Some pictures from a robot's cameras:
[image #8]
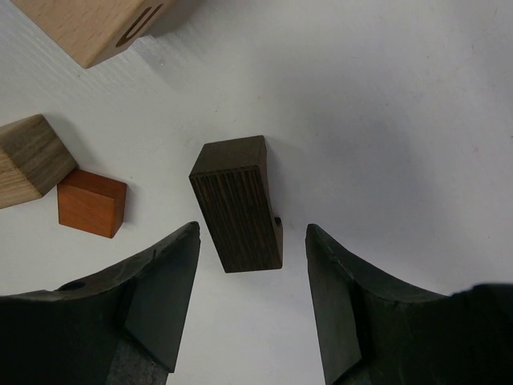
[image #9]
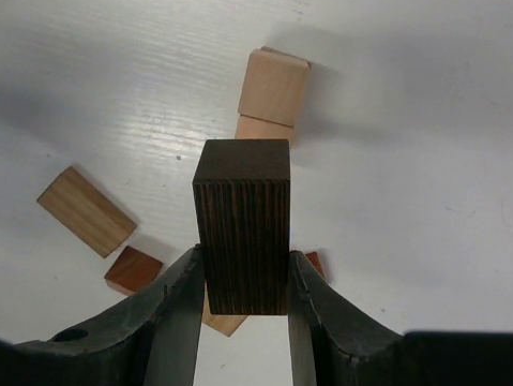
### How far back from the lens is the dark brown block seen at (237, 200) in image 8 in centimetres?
13.3 cm.

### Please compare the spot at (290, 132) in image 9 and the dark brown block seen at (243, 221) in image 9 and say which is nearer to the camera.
The dark brown block seen at (243, 221) in image 9.

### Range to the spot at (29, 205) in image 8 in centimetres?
18.1 cm.

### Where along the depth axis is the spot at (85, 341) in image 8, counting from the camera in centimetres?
5.8 cm.

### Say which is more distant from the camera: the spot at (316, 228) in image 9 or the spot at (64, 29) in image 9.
The spot at (316, 228) in image 9.

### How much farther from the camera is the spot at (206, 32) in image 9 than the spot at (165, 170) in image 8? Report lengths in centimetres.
8.3 cm.

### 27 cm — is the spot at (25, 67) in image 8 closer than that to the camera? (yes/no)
Yes.

